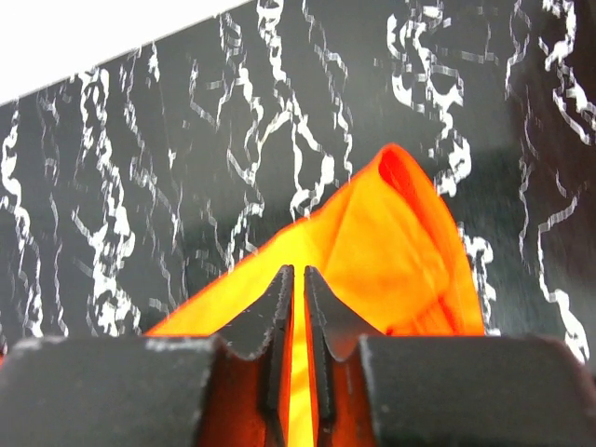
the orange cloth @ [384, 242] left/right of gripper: Right
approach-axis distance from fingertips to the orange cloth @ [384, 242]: 8.6 centimetres
